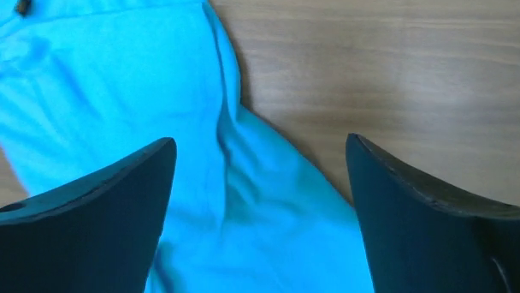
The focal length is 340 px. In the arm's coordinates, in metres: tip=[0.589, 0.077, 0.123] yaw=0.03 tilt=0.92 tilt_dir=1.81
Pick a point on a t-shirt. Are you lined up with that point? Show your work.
T-shirt: at (117, 61)
Where the gripper would land if it went straight down: (298, 129)
Error right in the picture ≈ -0.140 m
Error up in the picture ≈ 0.053 m
Picture right, in the arm's axes = (cos(yaw), sin(yaw)) = (cos(0.03), sin(0.03)) = (1.000, 0.030)
Picture up, in the arm's axes = (-sin(yaw), cos(yaw)) = (-0.030, 1.000)
Move = error right · picture right + error up · picture up = -0.140 · (1.000, 0.030) + 0.053 · (-0.030, 1.000) = (-0.142, 0.049) m
New position = tip + move = (0.589, 0.077) + (-0.142, 0.049) = (0.447, 0.126) m
Length of the move = √((-0.142)² + 0.049²) = 0.150 m
Lined up (within 0.02 m)? 0.150 ≥ 0.02, so no
